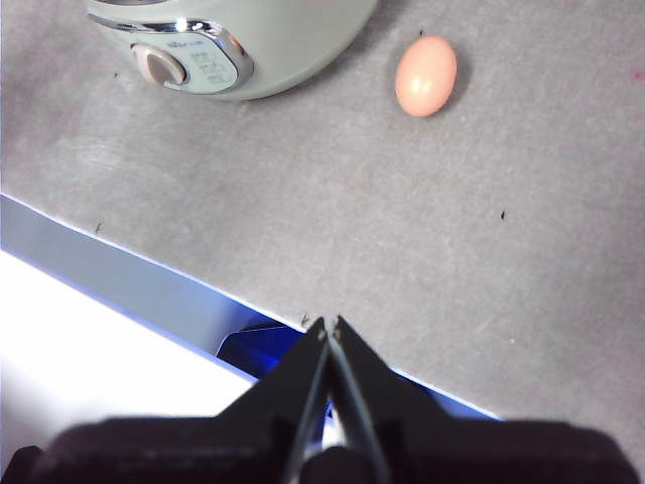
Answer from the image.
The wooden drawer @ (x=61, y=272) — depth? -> Not in the image.
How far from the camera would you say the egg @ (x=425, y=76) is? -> Around 32.1 centimetres.
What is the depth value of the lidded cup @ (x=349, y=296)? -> Not in this picture.
